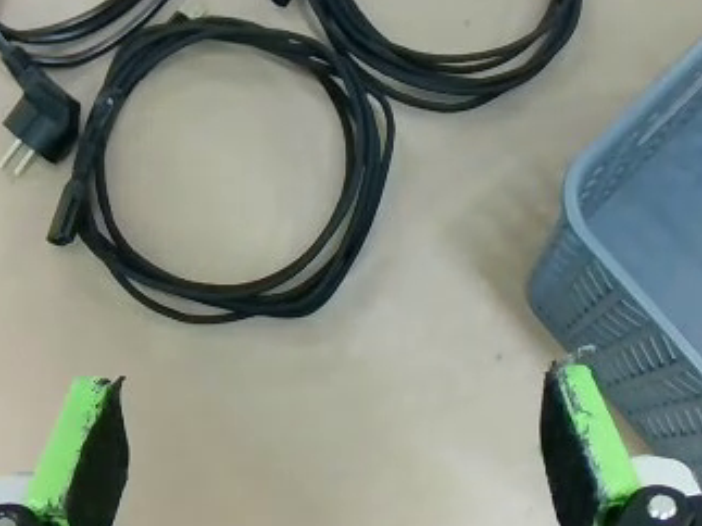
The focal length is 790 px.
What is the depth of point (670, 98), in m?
0.302
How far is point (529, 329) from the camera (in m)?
0.371
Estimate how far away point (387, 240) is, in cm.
39.0
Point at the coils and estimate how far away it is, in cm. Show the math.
Pixel: (227, 161)
Endpoints: (169, 313), (289, 34)
Size in pixels = sqrt((289 - 169)^2 + (313 - 34)^2) = 304 px
Actual size: about 16.0 cm
Depth = focal length * actual size / size in pixels = 790 * 16.0 / 304 = 41.6 cm
